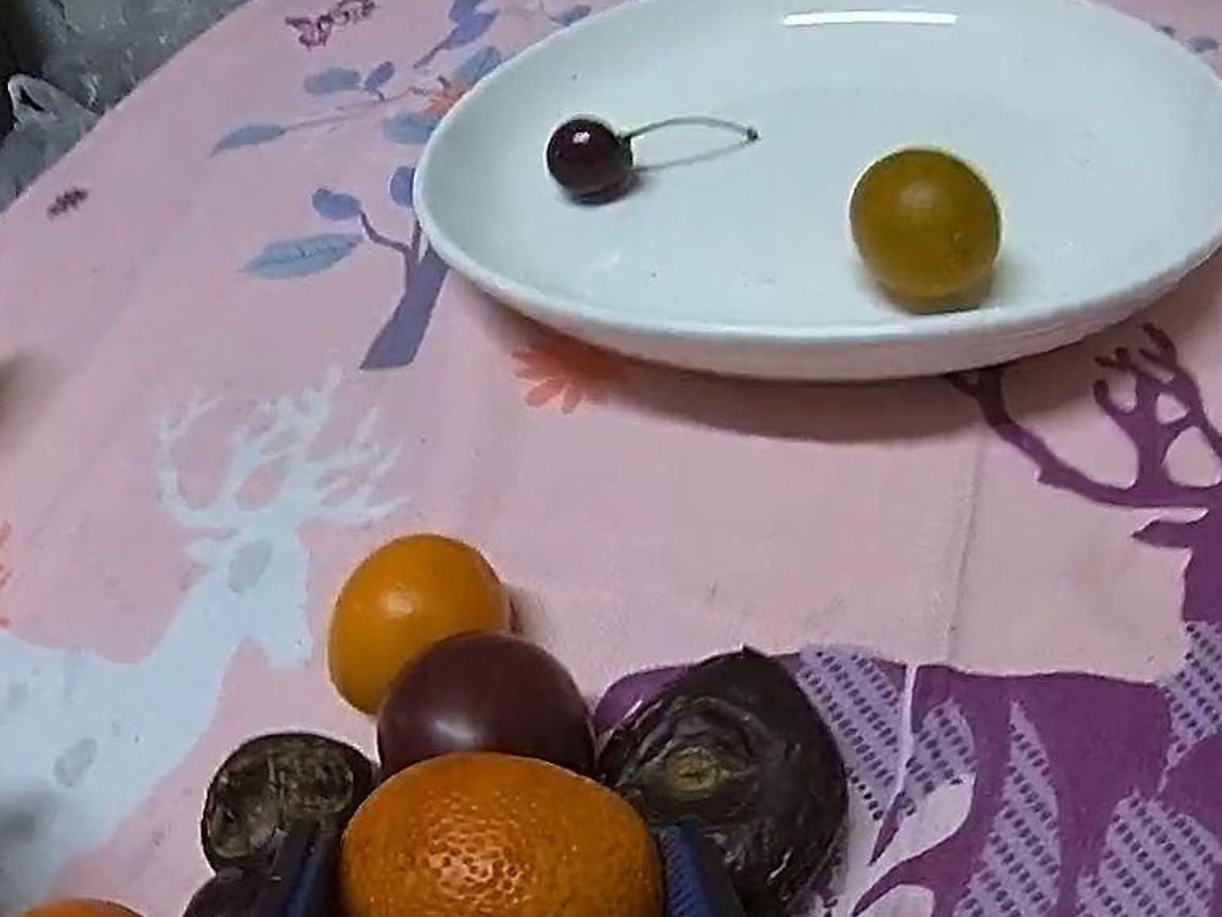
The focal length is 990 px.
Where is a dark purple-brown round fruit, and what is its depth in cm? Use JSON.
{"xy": [499, 694], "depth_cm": 15.7}
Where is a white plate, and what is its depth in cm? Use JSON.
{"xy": [1112, 146], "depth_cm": 23.5}
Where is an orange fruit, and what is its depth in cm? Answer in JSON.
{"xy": [499, 889], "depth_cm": 10.6}
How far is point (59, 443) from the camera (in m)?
0.307
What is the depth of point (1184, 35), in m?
0.273
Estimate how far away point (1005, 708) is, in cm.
15.8
